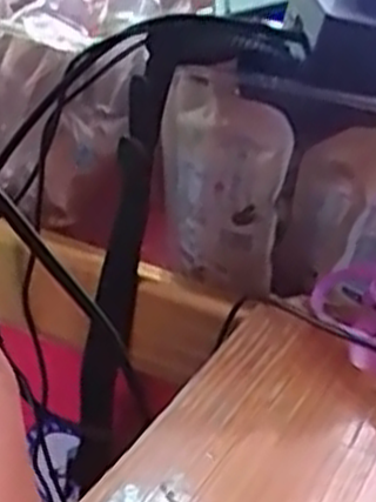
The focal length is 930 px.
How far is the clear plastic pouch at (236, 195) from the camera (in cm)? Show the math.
Edges: (230, 74), (195, 278)
Actual size ≈ 12.4 cm
Size in the image = √((230 - 195)² + (278 - 74)²) = 207 px
Depth = focal length · actual size / size in the image = 930 · 12.4 / 207 = 55.7 cm
